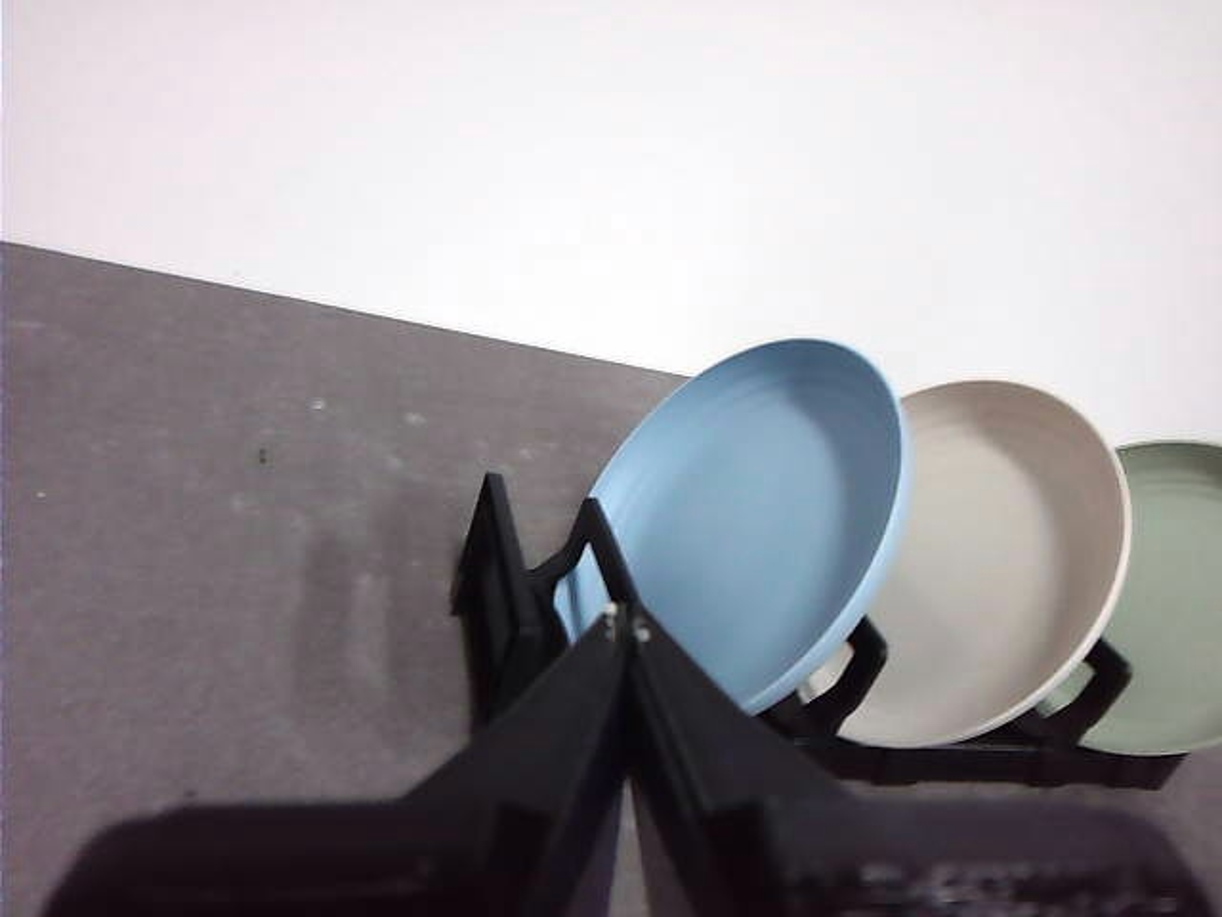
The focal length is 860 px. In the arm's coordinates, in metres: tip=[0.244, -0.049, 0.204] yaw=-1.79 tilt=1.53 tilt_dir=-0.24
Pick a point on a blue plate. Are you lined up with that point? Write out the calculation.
Blue plate: pixel (764, 512)
Spot straight below the gripper: below the image
Offset right in the image: about 0.094 m
Offset up in the image: about 0.253 m
Image right, in the arm's axes = (cos(yaw), sin(yaw)) = (cos(-1.79), sin(-1.79)) = (-0.217, -0.976)
Image up, in the arm's axes = (-sin(yaw), cos(yaw)) = (0.976, -0.217)
Move = offset right * image right + offset up * image up = 0.094 * (-0.217, -0.976) + 0.253 * (0.976, -0.217) = (0.227, -0.147) m
New position = tip + move = (0.244, -0.049) + (0.227, -0.147) = (0.471, -0.196) m
Length of the move = sqrt(0.227^2 + (-0.147)^2) = 0.270 m
Lined up (within 0.02 m)? 0.270 >= 0.02, so no
